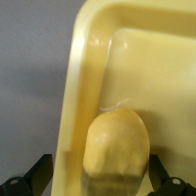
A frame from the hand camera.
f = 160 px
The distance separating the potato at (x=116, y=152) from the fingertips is 0.044 m.
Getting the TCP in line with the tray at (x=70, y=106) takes 0.030 m left and 0.059 m up.
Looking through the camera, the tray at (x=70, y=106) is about 0.161 m away.
